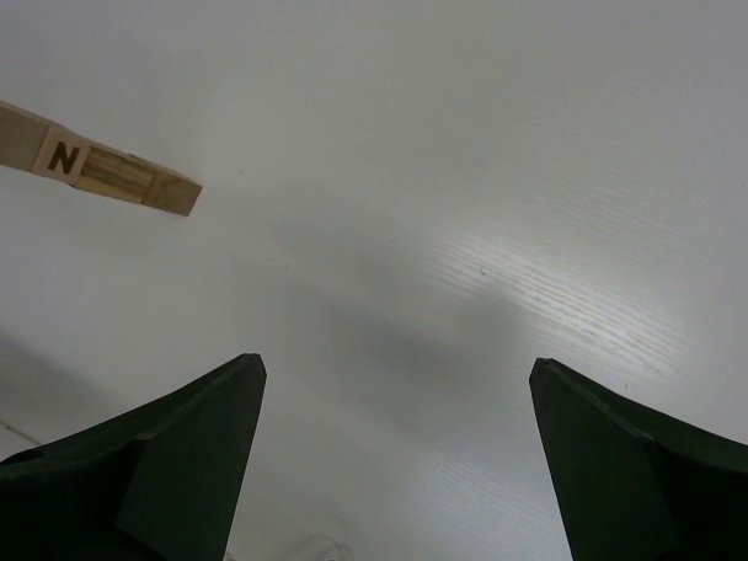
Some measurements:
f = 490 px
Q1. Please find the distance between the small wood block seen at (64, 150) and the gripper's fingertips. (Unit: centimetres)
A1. Roughly 26.8 centimeters

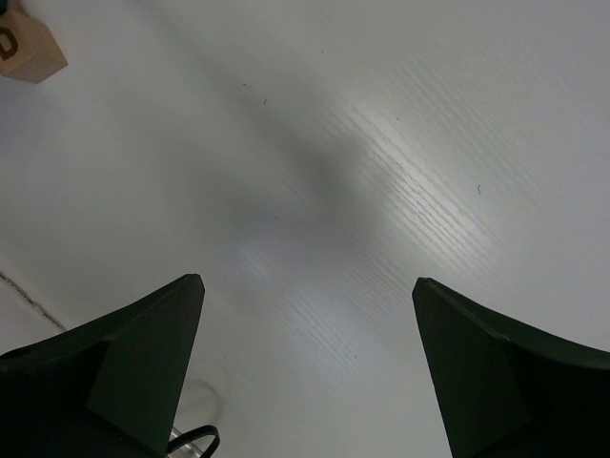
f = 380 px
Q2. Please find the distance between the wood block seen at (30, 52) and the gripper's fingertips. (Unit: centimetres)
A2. Roughly 24.2 centimeters

